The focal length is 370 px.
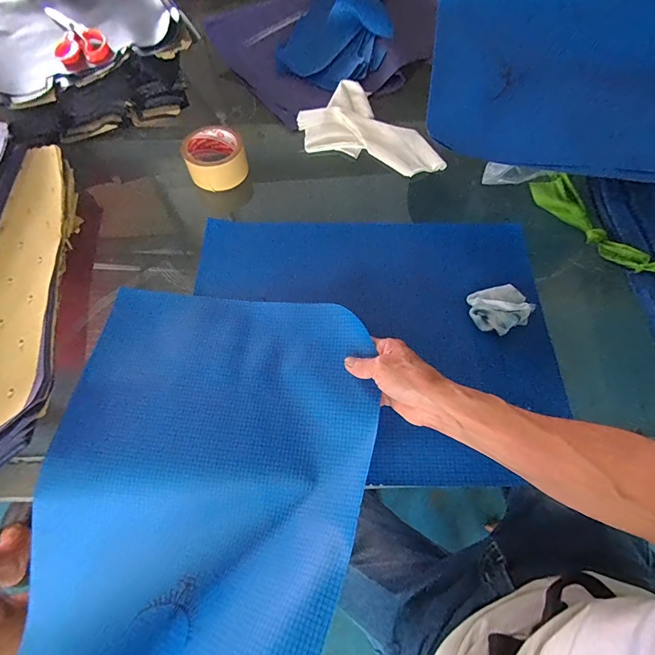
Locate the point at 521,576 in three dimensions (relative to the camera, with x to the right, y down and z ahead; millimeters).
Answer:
(235, 301, 452)

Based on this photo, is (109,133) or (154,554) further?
(109,133)

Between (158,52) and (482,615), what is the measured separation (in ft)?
2.862

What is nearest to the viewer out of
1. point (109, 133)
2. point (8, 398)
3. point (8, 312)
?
point (8, 398)

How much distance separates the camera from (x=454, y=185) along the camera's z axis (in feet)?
1.946

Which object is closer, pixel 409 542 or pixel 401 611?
pixel 401 611

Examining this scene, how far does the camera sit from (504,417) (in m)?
0.343

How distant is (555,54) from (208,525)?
84.4cm

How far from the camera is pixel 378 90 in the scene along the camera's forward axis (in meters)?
0.657

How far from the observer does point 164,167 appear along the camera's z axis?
71.2 cm

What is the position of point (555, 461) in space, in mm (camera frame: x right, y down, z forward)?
(200, 118, 328)

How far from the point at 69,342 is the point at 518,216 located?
66.2cm

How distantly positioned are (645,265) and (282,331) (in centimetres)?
45.1

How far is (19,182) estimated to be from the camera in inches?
20.97

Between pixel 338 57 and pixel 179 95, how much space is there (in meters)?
0.304

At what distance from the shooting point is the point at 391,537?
54.0cm

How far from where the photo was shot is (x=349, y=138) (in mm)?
618

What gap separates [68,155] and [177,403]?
478mm

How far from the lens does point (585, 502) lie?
32.8 cm

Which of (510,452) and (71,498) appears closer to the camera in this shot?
(510,452)

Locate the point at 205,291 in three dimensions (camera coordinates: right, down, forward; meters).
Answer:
(-0.162, -0.048, 0.497)

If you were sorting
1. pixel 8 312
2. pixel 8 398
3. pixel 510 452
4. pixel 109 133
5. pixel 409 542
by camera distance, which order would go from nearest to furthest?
pixel 510 452 → pixel 8 398 → pixel 8 312 → pixel 409 542 → pixel 109 133

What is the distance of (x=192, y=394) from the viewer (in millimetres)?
478
